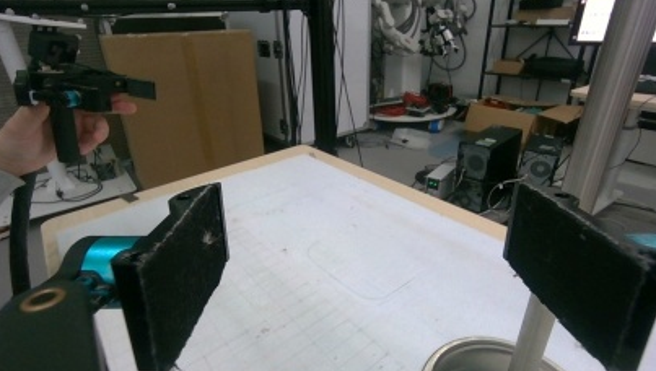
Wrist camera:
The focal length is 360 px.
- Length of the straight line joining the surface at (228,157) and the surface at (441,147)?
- ~5.2 feet
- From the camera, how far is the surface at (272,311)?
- ~1.3 feet
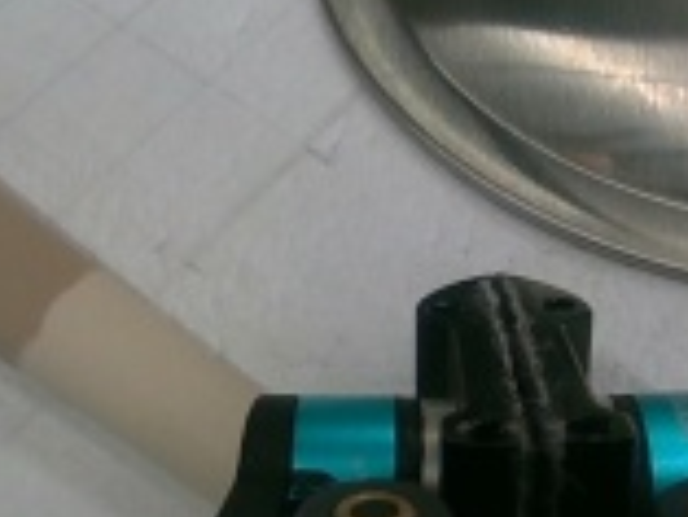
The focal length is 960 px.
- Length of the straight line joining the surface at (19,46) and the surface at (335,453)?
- ~0.3 feet
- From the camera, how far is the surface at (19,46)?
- ~0.5 feet
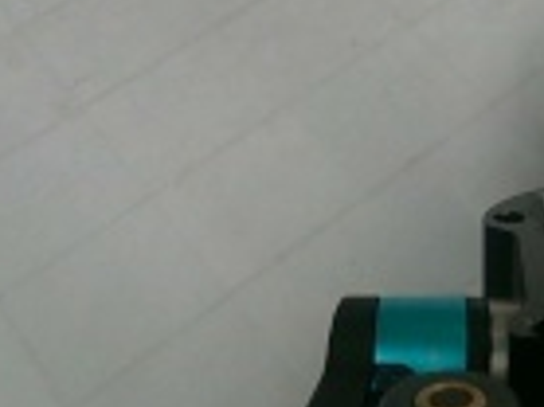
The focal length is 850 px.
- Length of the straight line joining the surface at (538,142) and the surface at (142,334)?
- ~0.2 feet
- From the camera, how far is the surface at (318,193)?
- ~0.4 feet
